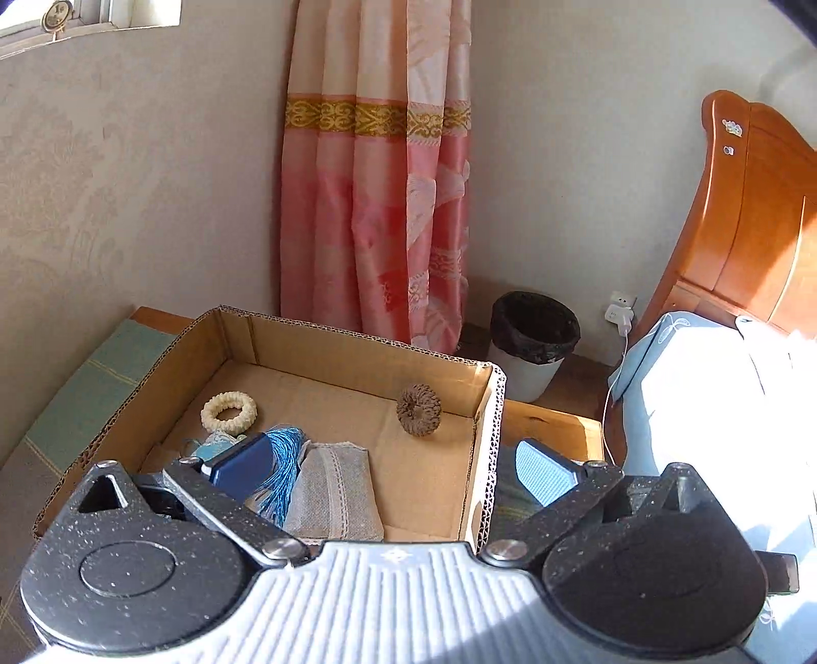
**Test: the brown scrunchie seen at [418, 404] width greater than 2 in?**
No.

